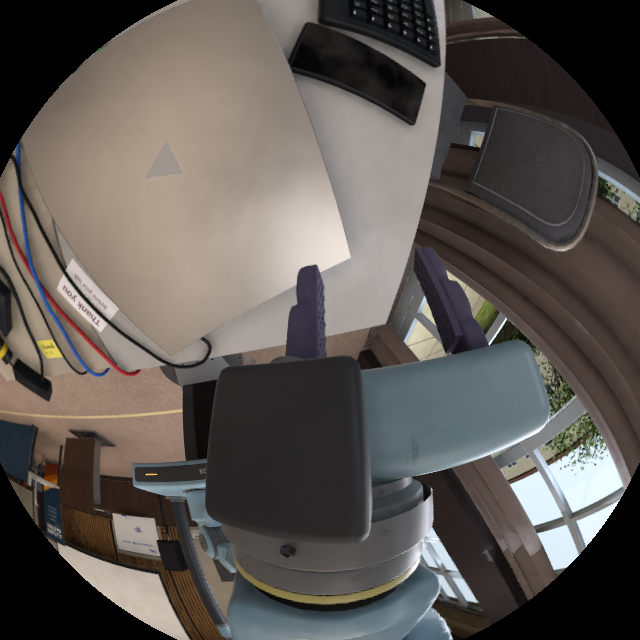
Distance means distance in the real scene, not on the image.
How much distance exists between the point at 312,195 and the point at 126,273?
0.182m

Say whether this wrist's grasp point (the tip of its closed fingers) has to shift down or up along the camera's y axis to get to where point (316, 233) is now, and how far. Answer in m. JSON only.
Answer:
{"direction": "up", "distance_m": 0.055}

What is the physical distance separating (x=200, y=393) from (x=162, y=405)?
876 mm

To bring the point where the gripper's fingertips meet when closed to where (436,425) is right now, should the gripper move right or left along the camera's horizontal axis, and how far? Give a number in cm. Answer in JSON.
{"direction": "right", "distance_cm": 2.8}

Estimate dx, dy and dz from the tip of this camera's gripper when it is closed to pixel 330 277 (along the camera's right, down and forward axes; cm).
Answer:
(1.2, -2.6, 13.7)

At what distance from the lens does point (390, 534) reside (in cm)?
2.6

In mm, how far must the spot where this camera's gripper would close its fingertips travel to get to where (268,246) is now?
86

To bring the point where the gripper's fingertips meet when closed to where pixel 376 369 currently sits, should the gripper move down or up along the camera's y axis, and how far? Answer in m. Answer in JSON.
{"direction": "down", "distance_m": 0.040}

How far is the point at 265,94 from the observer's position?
8.8 centimetres

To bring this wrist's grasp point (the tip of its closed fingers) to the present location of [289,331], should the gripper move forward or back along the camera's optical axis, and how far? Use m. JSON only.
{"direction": "back", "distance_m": 0.028}

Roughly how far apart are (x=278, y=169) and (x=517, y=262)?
0.800m

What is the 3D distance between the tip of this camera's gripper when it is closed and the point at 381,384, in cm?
7.8

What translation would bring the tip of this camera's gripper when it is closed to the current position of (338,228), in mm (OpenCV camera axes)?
(17, -62, 74)

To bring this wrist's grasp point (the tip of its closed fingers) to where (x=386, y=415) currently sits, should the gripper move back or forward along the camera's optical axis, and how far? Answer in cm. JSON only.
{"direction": "back", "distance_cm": 6.8}

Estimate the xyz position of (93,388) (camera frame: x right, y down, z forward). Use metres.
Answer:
(-1.763, 0.533, 0.888)

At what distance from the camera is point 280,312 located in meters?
0.258

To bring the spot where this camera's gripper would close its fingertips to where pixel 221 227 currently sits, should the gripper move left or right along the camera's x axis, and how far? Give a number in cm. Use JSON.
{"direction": "left", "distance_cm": 8.2}

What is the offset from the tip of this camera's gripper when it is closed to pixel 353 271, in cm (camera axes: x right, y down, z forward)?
(4.1, -3.6, 14.4)

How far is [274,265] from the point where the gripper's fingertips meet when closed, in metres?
0.090

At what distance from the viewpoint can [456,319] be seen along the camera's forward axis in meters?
0.071
